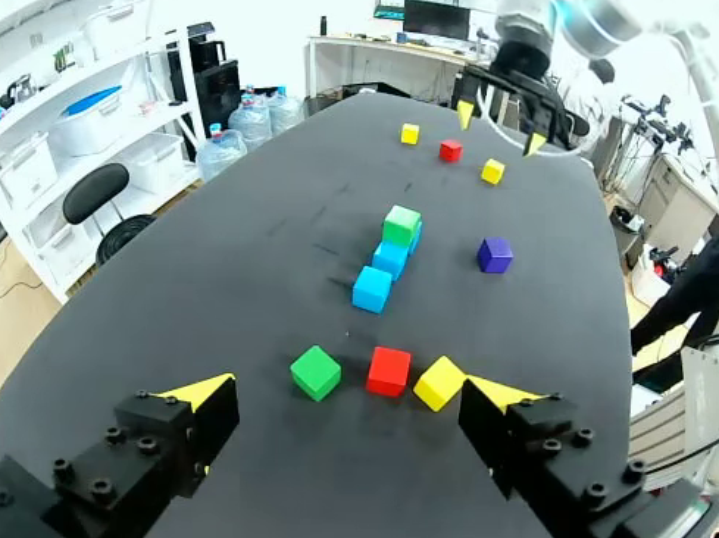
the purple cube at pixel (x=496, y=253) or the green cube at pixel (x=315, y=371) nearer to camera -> The green cube is closer to the camera.
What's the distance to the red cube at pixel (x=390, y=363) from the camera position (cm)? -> Maybe 23.9 cm.
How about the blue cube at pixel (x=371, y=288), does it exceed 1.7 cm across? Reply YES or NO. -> YES.
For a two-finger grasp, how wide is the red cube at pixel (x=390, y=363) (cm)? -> About 3.1 cm across.
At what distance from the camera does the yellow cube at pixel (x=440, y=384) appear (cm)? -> Somewhere near 22.5 cm.
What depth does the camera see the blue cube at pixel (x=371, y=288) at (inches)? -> Looks like 11.4 in.
